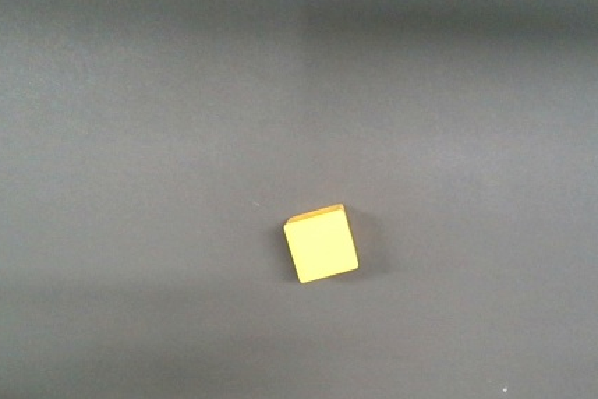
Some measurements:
| the yellow block measured width | 5 cm |
